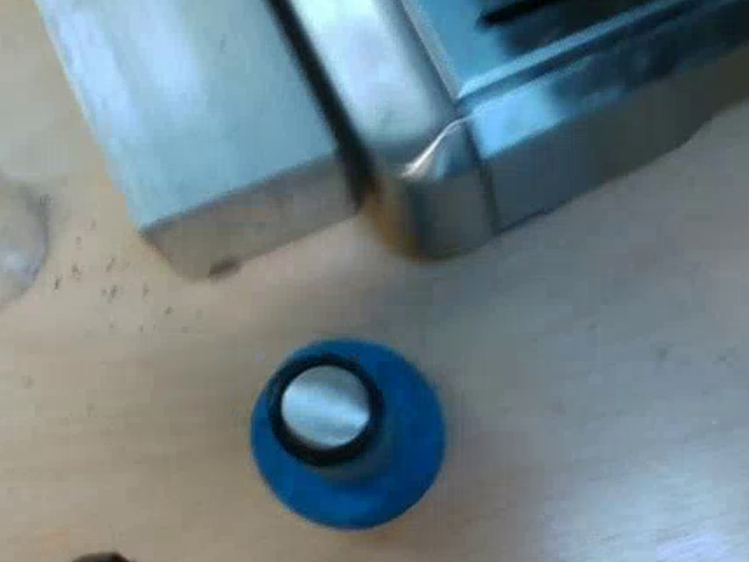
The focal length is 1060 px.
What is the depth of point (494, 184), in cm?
26.3
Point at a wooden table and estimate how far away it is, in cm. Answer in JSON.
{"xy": [660, 379], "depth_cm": 29.4}
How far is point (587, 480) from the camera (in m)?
0.289
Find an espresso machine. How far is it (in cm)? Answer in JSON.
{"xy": [573, 65], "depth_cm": 25.3}
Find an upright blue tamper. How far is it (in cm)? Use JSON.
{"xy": [348, 433], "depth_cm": 22.1}
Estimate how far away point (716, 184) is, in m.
0.304
